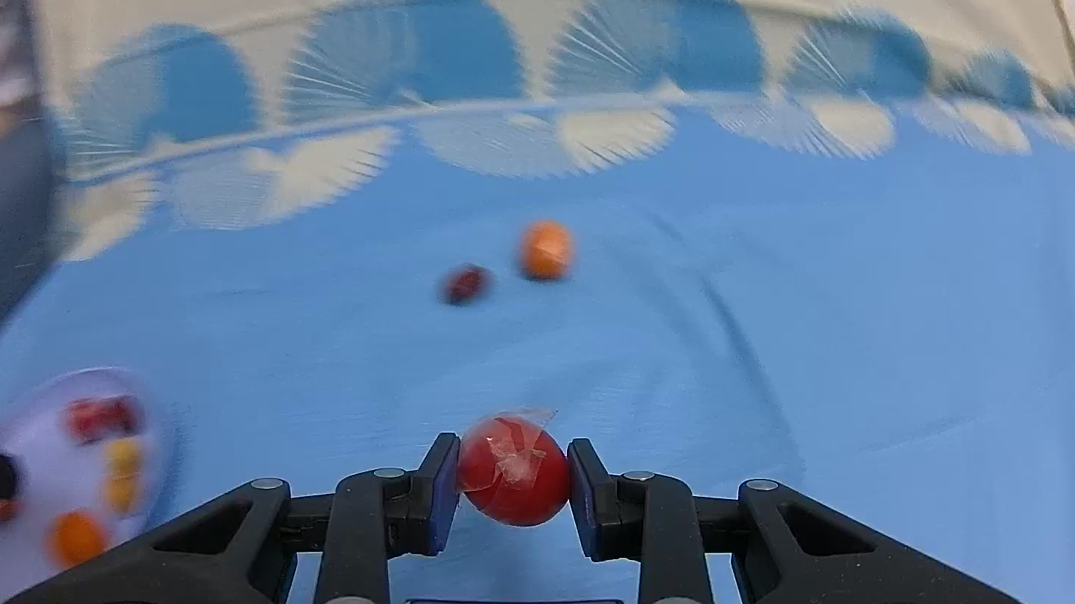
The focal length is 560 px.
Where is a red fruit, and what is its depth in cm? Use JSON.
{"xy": [513, 473], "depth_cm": 12.6}
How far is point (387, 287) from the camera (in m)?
0.396
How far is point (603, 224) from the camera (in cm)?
42.6
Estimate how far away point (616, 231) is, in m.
0.417
